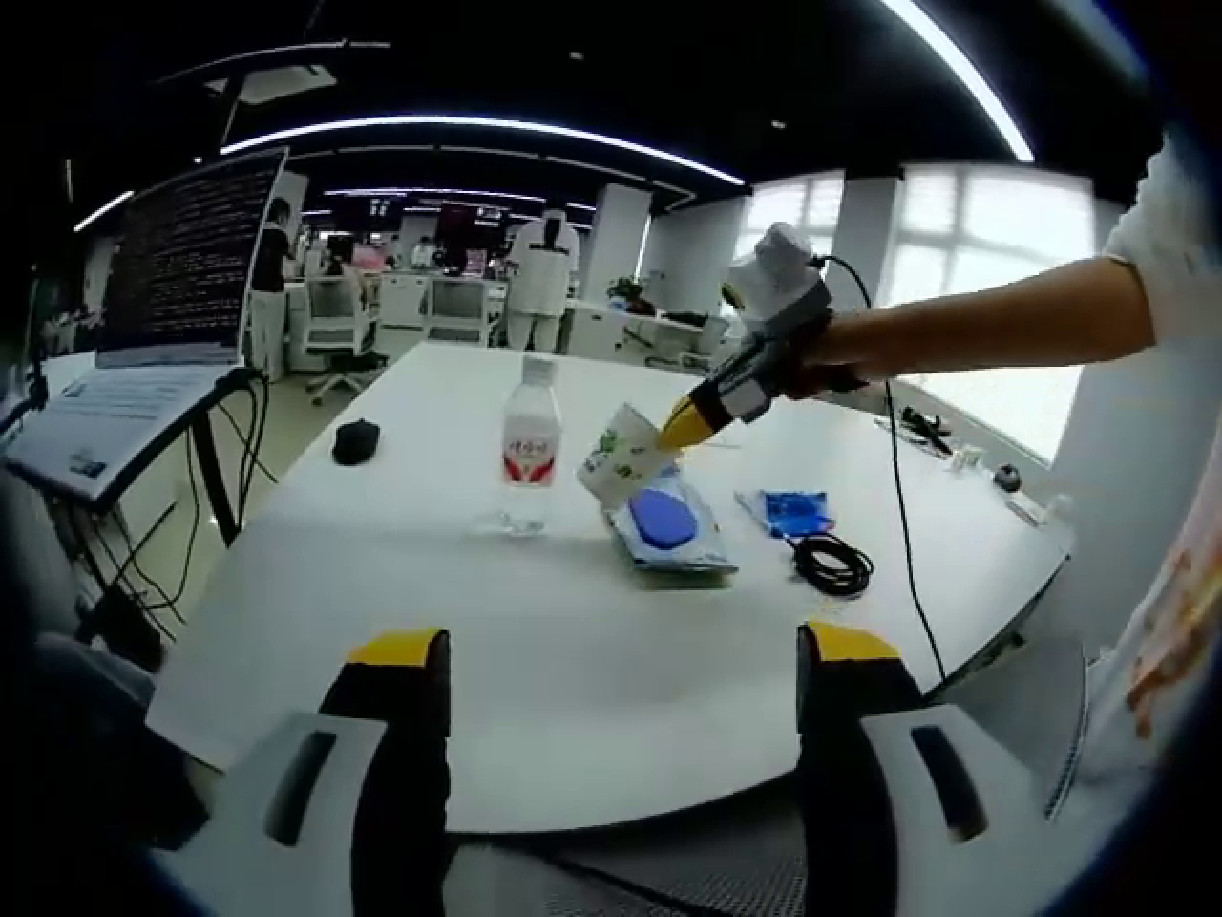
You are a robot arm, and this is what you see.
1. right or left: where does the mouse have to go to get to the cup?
right
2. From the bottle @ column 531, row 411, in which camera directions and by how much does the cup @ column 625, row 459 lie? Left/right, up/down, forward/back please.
8.1 centimeters right, 4.1 centimeters down, 0.5 centimeters forward
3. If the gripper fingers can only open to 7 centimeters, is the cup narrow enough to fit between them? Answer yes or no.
yes
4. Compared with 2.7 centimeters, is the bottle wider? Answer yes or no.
yes
